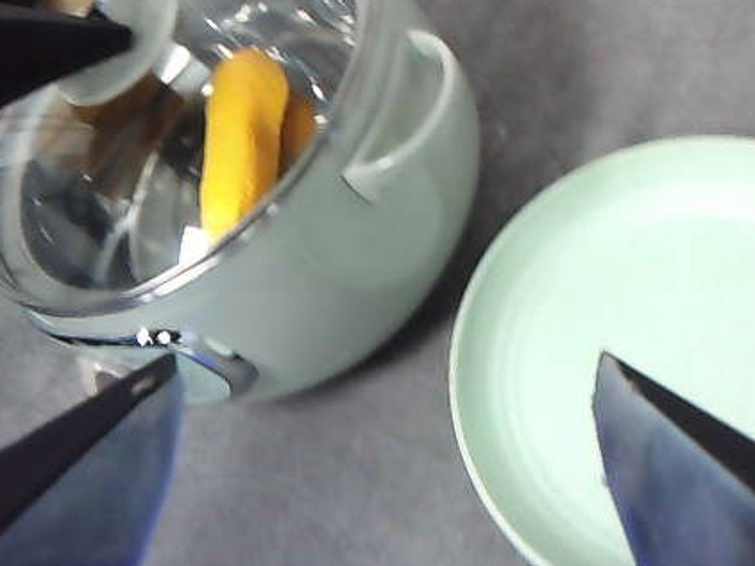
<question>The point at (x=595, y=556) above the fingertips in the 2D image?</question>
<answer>No.</answer>
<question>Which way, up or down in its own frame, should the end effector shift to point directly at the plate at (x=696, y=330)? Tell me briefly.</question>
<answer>Shift down.</answer>
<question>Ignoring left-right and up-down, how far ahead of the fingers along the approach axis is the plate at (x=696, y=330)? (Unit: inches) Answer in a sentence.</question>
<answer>The forward offset of the plate at (x=696, y=330) from the gripper's fingertips along the gripper's axis is 7.7 inches.</answer>
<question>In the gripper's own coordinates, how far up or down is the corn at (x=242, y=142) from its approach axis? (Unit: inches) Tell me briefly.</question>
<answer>Move the gripper 1.6 inches down.</answer>
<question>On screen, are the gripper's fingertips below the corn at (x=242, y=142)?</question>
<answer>Yes.</answer>
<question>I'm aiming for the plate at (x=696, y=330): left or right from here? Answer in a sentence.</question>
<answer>From the hand's current position, the plate at (x=696, y=330) is to the right.</answer>
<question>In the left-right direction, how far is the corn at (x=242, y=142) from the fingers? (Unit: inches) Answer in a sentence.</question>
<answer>The left/right displacement of the corn at (x=242, y=142) relative to the tool tip is 2.9 inches left.</answer>
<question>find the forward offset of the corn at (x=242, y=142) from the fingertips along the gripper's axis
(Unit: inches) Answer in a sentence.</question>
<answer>Ignoring sideways offset, the corn at (x=242, y=142) is ahead of the fingertips along the gripper's pointing direction by 11.1 inches.</answer>
